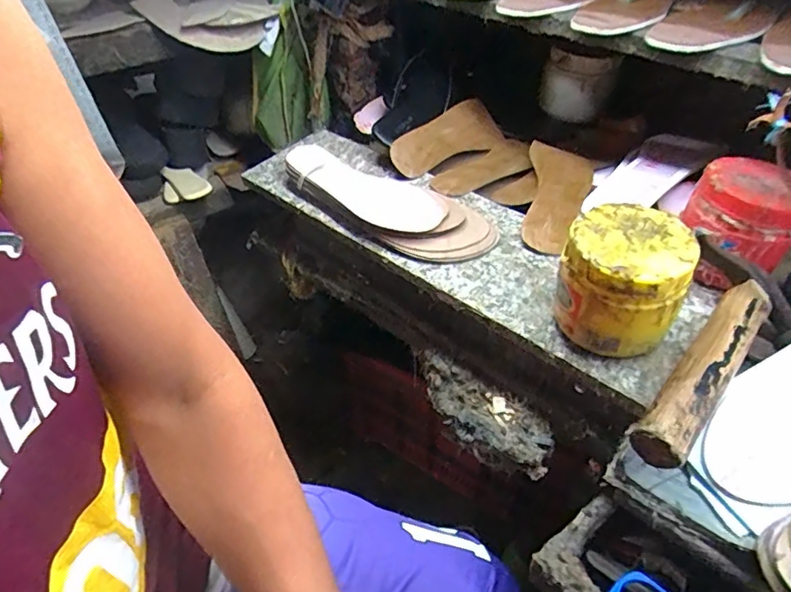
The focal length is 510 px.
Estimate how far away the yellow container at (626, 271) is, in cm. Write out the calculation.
Edges: (625, 202), (624, 357)
Actual span: about 12.8 cm
Apparent span = sqrt((625 - 624)^2 + (357 - 202)^2) = 155 px
Distance from the camera = focal length * actual span / apparent span = 510 * 12.8 / 155 = 42.1 cm
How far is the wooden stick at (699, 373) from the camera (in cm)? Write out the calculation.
Edges: (764, 289), (644, 460)
Actual span: about 16.0 cm
Apparent span = sqrt((764 - 644)^2 + (460 - 289)^2) = 209 px
Distance from the camera = focal length * actual span / apparent span = 510 * 16.0 / 209 = 39.0 cm
